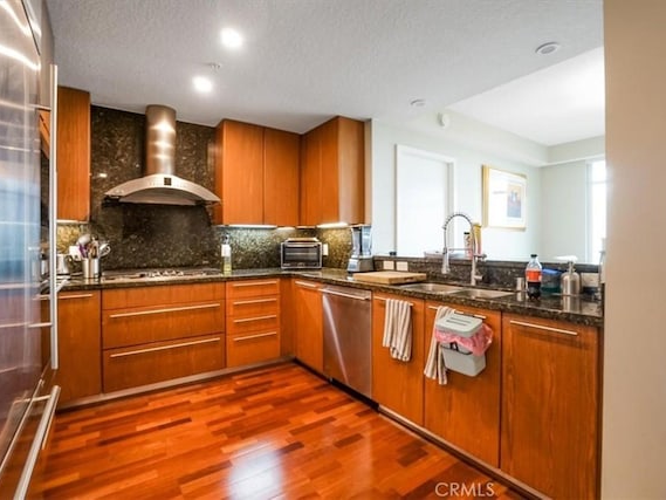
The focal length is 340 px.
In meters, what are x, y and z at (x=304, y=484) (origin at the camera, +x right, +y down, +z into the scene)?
(-0.14, 1.15, 1.66)

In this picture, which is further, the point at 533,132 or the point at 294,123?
the point at 533,132

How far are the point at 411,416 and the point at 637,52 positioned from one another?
2.04 metres

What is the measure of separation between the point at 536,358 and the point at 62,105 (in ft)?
11.5

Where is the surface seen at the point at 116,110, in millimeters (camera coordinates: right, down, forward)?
(-1962, -1261, 3063)

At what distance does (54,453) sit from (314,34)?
2.80 m

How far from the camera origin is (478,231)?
252 cm

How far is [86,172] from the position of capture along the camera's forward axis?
2.67 m

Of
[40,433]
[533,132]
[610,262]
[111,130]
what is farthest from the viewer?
[533,132]

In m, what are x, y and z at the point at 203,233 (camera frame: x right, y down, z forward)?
(-1.35, -0.17, 3.51)

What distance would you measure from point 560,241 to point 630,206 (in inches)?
203

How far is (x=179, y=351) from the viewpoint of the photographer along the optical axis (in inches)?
109

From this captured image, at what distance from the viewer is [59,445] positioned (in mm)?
1975

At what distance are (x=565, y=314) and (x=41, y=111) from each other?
2231mm

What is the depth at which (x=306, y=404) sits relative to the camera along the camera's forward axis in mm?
2478

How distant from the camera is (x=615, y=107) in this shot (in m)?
1.23

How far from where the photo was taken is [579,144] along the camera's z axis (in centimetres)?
521

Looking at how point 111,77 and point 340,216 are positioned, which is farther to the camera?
point 340,216

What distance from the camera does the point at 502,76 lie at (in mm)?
2446

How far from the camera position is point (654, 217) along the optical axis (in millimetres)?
1140

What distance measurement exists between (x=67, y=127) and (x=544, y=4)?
126 inches

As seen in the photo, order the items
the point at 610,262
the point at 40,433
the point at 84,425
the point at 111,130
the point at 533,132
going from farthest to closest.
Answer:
the point at 533,132 > the point at 111,130 > the point at 84,425 > the point at 610,262 > the point at 40,433

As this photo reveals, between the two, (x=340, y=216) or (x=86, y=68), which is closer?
(x=86, y=68)
